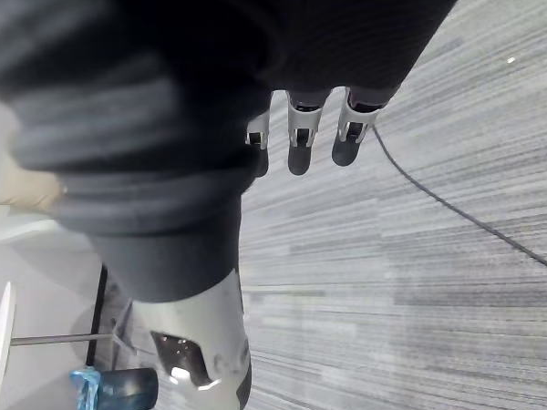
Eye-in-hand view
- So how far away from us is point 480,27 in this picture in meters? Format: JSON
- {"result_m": 0.633}
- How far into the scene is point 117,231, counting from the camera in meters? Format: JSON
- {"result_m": 0.051}
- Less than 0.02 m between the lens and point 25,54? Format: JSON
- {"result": false}
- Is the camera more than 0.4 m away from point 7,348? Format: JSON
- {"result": true}
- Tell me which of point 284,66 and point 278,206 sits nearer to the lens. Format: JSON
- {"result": "point 284,66"}
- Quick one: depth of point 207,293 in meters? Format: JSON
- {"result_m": 0.060}
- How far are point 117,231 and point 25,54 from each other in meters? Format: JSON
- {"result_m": 0.029}
